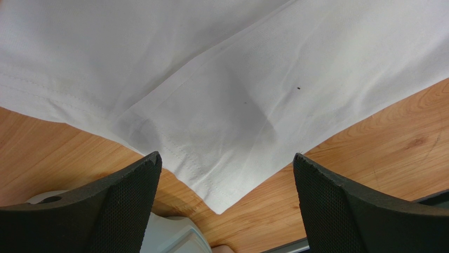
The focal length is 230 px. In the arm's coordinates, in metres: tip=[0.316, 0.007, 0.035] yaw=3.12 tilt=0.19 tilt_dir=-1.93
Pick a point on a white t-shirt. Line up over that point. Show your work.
White t-shirt: pixel (222, 105)
Spot straight below the gripper: (224, 134)
Offset right in the image ~ -0.002 m
Offset up in the image ~ 0.023 m
Image right, in the arm's axes = (cos(yaw), sin(yaw)) = (cos(3.12), sin(3.12)) = (-1.000, 0.022)
Image up, in the arm's axes = (-sin(yaw), cos(yaw)) = (-0.022, -1.000)
Move = offset right * image right + offset up * image up = -0.002 * (-1.000, 0.022) + 0.023 * (-0.022, -1.000) = (0.001, -0.023) m
New position = tip + move = (0.316, 0.007) + (0.001, -0.023) = (0.317, -0.016) m
Distance to move = sqrt(0.001**2 + (-0.023)**2) = 0.023 m
Lined up already (within 0.02 m)? 0.023 >= 0.02, so no
